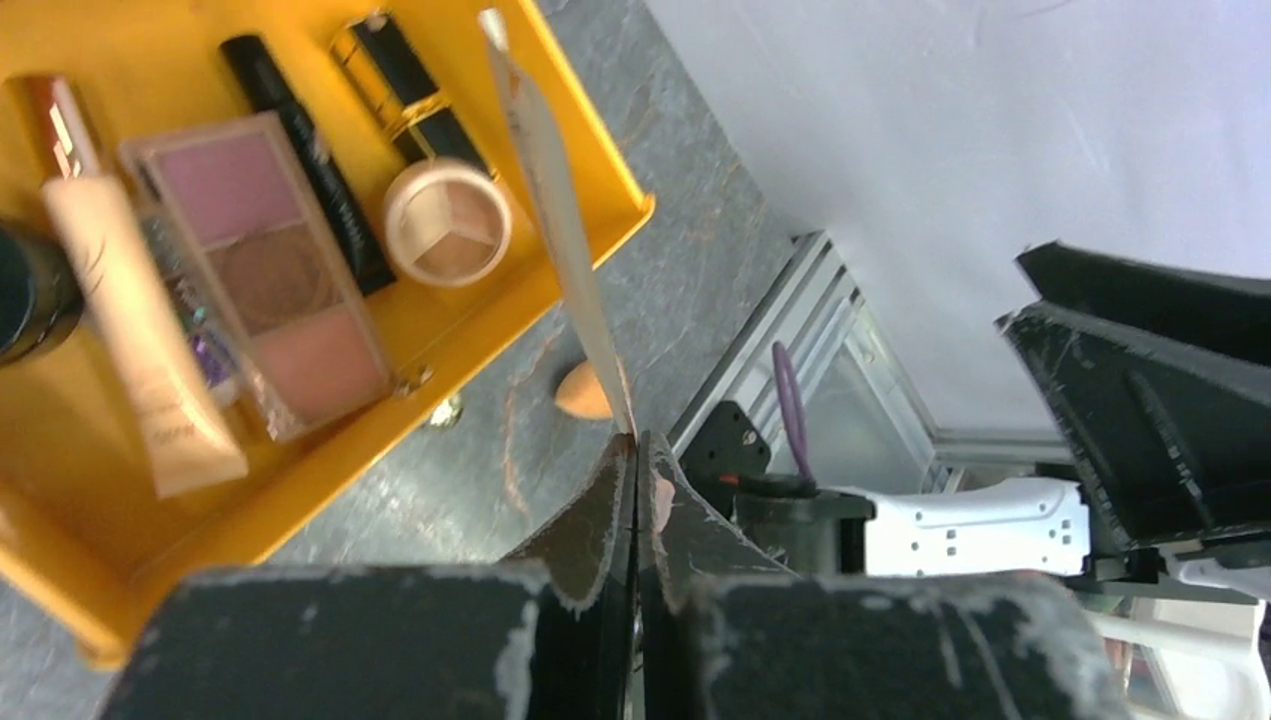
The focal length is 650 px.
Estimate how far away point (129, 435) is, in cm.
20.8
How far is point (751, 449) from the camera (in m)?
0.526
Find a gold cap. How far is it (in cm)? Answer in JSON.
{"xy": [59, 123], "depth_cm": 18.1}
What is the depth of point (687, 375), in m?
0.497
